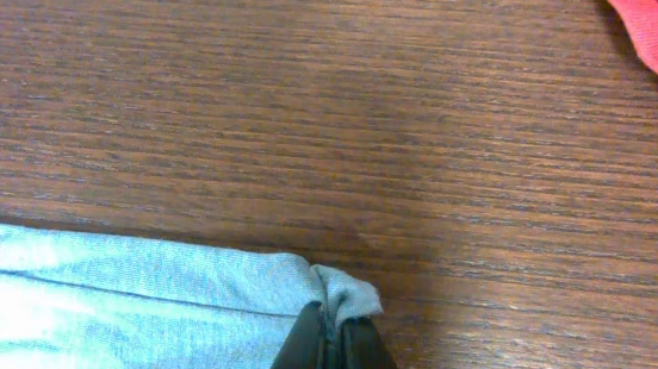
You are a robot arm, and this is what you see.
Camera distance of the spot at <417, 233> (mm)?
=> around 102 mm
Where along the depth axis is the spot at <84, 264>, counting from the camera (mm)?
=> around 105 mm
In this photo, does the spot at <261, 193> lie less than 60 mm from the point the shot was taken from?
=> no
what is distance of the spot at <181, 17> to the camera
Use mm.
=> around 114 mm
